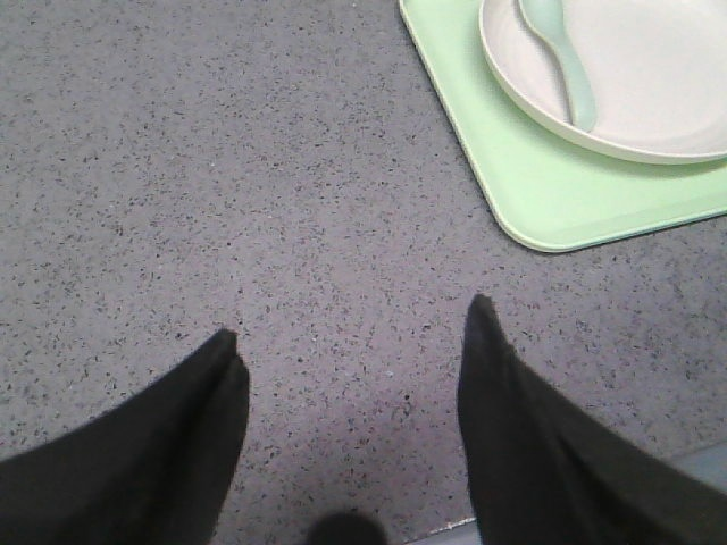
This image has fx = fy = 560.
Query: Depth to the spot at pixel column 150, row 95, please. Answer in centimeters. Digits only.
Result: 39.5
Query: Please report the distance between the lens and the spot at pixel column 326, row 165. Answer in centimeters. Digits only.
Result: 36.9
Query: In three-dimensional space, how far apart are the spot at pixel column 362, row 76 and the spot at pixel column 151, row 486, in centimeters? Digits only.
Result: 37.3
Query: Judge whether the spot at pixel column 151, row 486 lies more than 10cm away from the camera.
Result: no
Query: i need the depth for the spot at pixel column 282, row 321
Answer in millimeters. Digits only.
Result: 313
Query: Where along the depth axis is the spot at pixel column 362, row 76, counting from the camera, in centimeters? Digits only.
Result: 41.2
